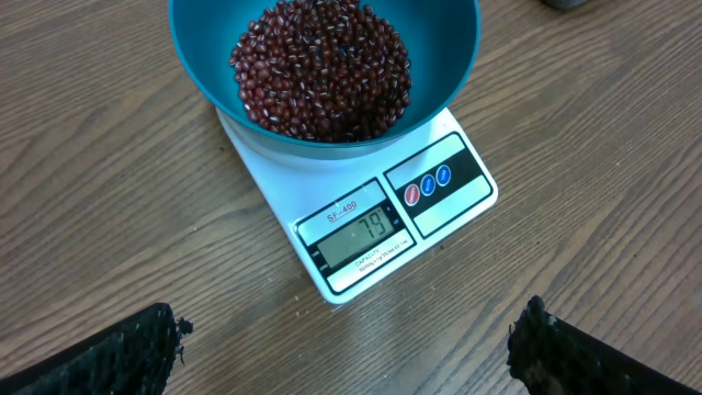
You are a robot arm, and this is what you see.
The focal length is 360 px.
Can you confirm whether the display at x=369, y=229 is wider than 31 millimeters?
no
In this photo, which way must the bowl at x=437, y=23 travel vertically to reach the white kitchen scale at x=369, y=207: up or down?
down
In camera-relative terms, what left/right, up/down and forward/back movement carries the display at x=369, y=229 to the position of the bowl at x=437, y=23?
right: 43 millimeters, up: 135 millimeters, back: 18 millimeters
